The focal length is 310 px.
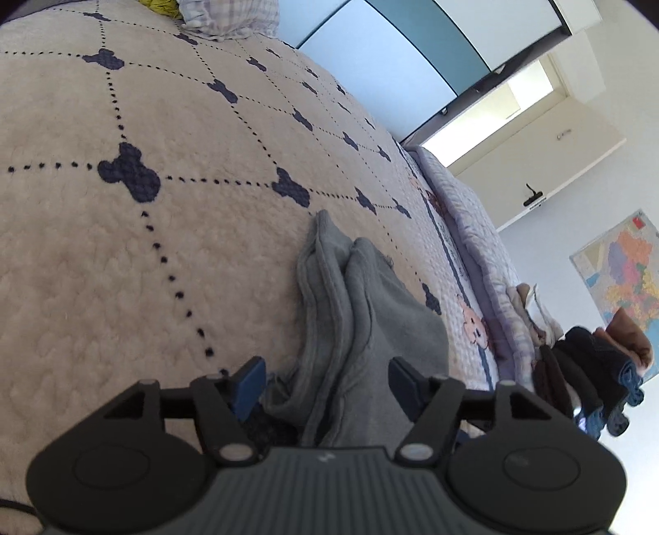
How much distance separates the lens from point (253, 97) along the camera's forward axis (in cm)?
45.5

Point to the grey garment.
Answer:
[370, 312]

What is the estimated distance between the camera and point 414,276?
510mm

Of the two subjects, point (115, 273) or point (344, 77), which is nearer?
point (115, 273)

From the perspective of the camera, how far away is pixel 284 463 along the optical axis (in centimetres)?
5.6

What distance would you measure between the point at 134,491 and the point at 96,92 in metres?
0.344

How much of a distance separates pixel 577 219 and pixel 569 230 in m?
0.113

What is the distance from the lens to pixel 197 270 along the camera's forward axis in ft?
0.683

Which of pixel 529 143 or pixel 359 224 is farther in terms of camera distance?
pixel 529 143

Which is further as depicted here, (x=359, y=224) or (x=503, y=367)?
(x=503, y=367)

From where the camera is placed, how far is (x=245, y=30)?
1.970 ft

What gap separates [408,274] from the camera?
0.497 meters

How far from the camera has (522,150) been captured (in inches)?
79.29

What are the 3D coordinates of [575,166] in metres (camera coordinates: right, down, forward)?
(1.845, -0.912, 1.585)

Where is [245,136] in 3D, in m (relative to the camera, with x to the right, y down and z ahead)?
(-0.105, -0.198, 0.356)

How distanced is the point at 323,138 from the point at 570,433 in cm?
63.9

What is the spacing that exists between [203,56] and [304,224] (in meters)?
0.418

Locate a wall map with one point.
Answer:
(621,283)

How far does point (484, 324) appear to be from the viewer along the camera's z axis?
2.230 feet

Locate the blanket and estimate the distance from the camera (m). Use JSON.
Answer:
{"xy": [123, 246], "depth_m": 0.168}
